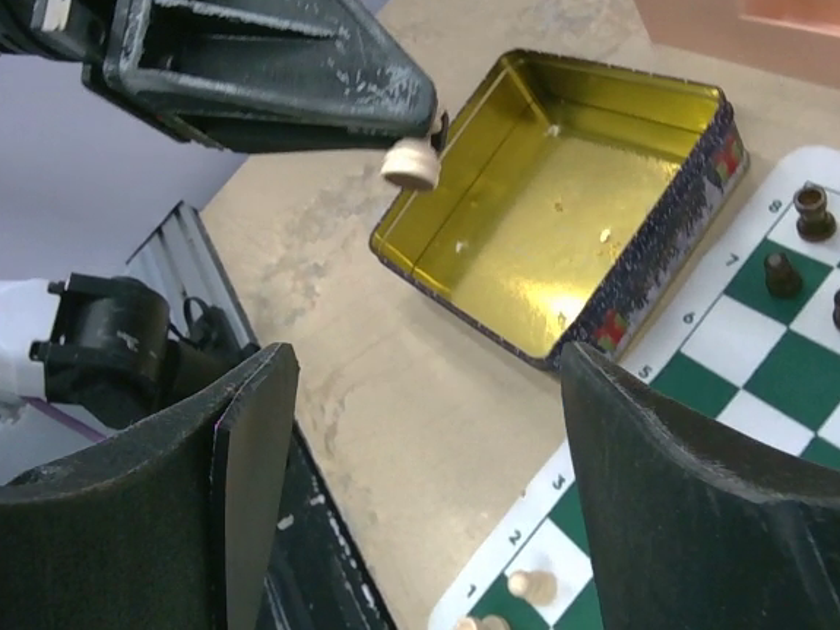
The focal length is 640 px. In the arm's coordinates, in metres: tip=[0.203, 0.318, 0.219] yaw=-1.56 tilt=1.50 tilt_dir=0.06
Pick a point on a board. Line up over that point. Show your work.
Board: at (734, 348)
Where the gripper would land: (680, 528)
Offset right in the image ≈ 0.044 m
Offset up in the image ≈ 0.079 m
Image right, in the arm's axes = (cos(yaw), sin(yaw)) = (cos(-1.56), sin(-1.56)) = (0.011, -1.000)
Image up, in the arm's axes = (-sin(yaw), cos(yaw)) = (1.000, 0.011)
Move = offset right × image right + offset up × image up = 0.044 × (0.011, -1.000) + 0.079 × (1.000, 0.011) = (0.079, -0.043) m
New position = tip + move = (0.203, 0.318) + (0.079, -0.043) = (0.282, 0.275) m
Length of the move = √(0.079² + (-0.043)²) = 0.090 m
Lined up before moving (within 0.02 m)? 0.090 ≥ 0.02, so no
